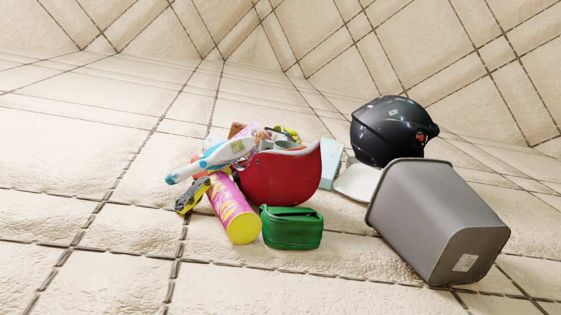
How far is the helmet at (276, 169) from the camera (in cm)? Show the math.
Endpoints: (233, 180), (322, 165)
True span ≈ 21.4 cm
Apparent span = √((322 - 233)² + (180 - 165)²) = 90 px
Focal length ≈ 400 px
Distance from the camera = focal length · true span / apparent span = 400 · 21.4 / 90 = 95.1 cm
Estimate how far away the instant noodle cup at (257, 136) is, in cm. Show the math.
Endpoints: (244, 157), (269, 135)
True span ≈ 10.0 cm
Apparent span = √((269 - 244)² + (157 - 135)²) = 33 px
Distance from the camera = focal length · true span / apparent span = 400 · 10.0 / 33 = 121.2 cm
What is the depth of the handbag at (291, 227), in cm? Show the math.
Endpoints: (262, 227), (323, 227)
True span ≈ 13.0 cm
Apparent span = 323 - 262 = 61 px
Distance from the camera = focal length · true span / apparent span = 400 · 13.0 / 61 = 85.2 cm
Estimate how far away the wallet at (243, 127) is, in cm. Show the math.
Endpoints: (228, 135), (270, 133)
True span ≈ 13.6 cm
Apparent span = √((270 - 228)² + (135 - 133)²) = 42 px
Distance from the camera = focal length · true span / apparent span = 400 · 13.6 / 42 = 129.5 cm
